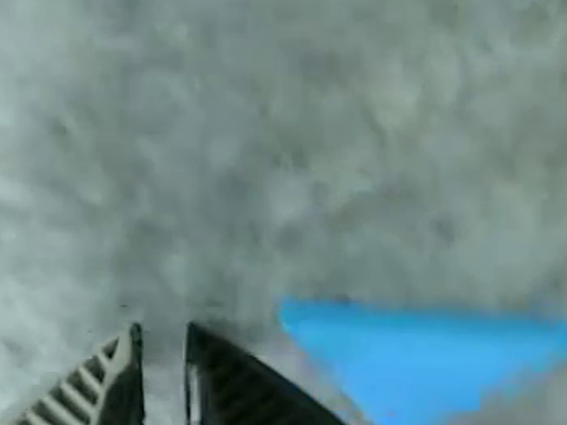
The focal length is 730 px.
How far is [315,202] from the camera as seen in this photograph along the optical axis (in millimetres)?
114

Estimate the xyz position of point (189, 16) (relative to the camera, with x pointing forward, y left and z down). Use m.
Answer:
(0.102, 0.013, -0.027)

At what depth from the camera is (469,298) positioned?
0.127m

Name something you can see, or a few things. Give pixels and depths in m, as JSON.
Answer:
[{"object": "blue triangle", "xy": [433, 361], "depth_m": 0.127}]

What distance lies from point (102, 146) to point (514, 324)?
0.075m

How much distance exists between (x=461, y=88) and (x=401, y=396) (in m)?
0.055

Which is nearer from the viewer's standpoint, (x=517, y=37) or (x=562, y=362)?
(x=517, y=37)

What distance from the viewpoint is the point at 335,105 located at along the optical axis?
4.24 inches

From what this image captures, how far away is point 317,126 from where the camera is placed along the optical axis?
0.109 m

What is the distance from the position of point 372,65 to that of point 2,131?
0.180 ft

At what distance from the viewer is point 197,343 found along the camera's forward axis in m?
0.120

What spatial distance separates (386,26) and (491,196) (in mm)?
32

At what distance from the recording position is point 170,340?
0.124 m

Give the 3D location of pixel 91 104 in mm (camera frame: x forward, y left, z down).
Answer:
(106, 28, -16)

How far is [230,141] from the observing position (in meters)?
0.109

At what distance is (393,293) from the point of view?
0.124 m
